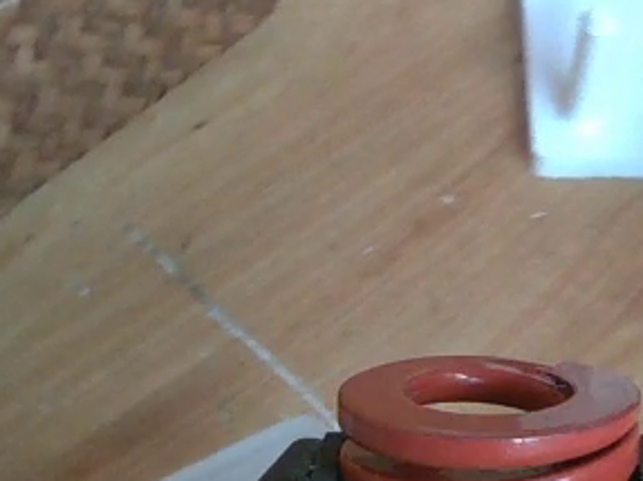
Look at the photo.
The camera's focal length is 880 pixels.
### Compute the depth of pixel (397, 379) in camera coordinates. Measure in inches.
3.9 inches from the camera.

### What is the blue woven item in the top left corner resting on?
It's brown, not blue, and it's on a wooden surface.

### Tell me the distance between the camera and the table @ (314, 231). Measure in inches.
The camera is 13.6 inches from the table @ (314, 231).

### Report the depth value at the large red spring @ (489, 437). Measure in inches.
The large red spring @ (489, 437) sits about 3.0 inches away.

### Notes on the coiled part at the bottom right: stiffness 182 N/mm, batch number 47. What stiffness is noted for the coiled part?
182 N/mm

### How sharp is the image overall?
Somewhat blurry and low resolution

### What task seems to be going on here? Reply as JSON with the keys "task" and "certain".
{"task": "unclear; possibly handling or moving items on a wooden surface", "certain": false}

